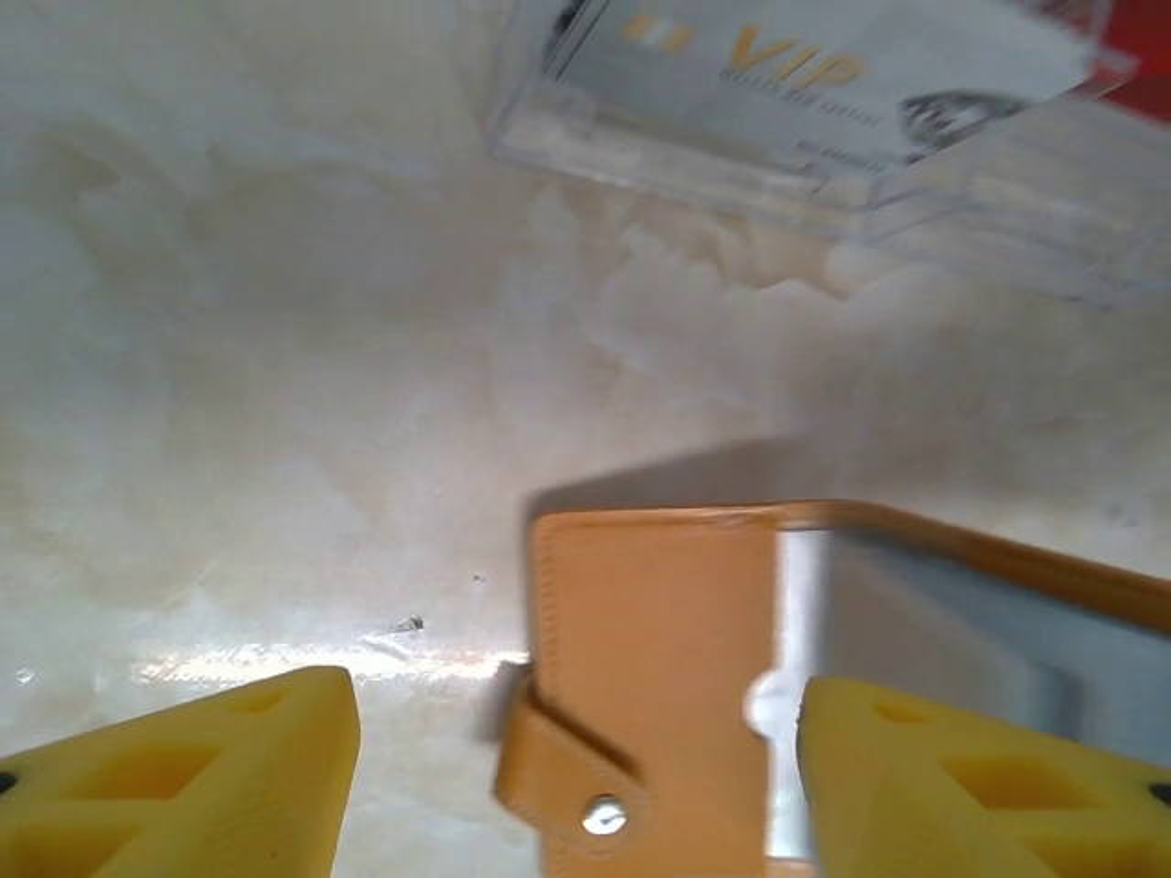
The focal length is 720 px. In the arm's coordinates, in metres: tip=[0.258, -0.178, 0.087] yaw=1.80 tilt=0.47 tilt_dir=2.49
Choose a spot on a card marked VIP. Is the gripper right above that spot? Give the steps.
Card marked VIP: pixel (787, 74)
Where the gripper would land: (458, 545)
Gap right in the picture ≈ 0.057 m
Gap up in the picture ≈ 0.096 m
Picture right, in the arm's axes = (cos(yaw), sin(yaw)) = (cos(1.80), sin(1.80)) = (-0.227, 0.974)
Picture up, in the arm's axes = (-sin(yaw), cos(yaw)) = (-0.974, -0.227)
Move = gap right × picture right + gap up × picture up = 0.057 × (-0.227, 0.974) + 0.096 × (-0.974, -0.227) = (-0.106, 0.034) m
Goal = tip + move = (0.258, -0.178) + (-0.106, 0.034) = (0.152, -0.144) m
Length of the move = √((-0.106)² + 0.034²) = 0.111 m
Lined up (within 0.02 m)? 0.111 ≥ 0.02, so no
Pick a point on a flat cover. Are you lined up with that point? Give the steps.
Flat cover: pixel (641, 677)
Where the gripper would land: (458, 545)
Gap right in the picture ≈ 0.044 m
Gap up in the picture ≈ -0.037 m
Picture right, in the arm's axes = (cos(yaw), sin(yaw)) = (cos(1.80), sin(1.80)) = (-0.227, 0.974)
Picture up, in the arm's axes = (-sin(yaw), cos(yaw)) = (-0.974, -0.227)
Move = gap right × picture right + gap up × picture up = 0.044 × (-0.227, 0.974) + (-0.037) × (-0.974, -0.227) = (0.026, 0.051) m
Goal = tip + move = (0.258, -0.178) + (0.026, 0.051) = (0.284, -0.127) m
Length of the move = √(0.026² + 0.051²) = 0.057 m
Lined up (within 0.02 m)? 0.057 ≥ 0.02, so no
